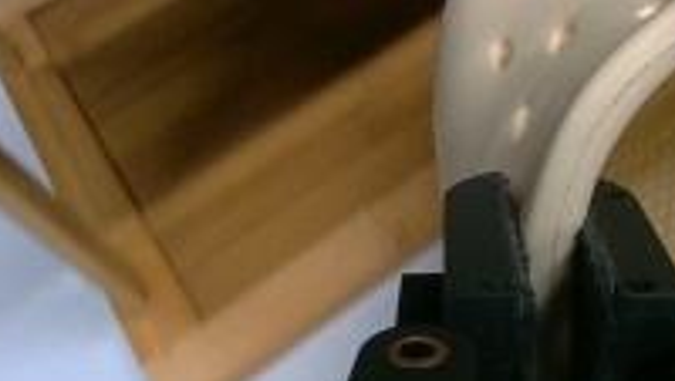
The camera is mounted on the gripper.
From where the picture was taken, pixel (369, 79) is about 260 mm away.
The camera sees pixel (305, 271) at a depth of 221 mm.
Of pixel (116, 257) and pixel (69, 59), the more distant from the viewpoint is pixel (69, 59).
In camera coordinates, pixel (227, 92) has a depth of 275 mm.
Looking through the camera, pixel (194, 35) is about 298 mm away.
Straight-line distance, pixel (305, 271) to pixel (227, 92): 86 mm.
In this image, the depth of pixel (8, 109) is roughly 314 mm.
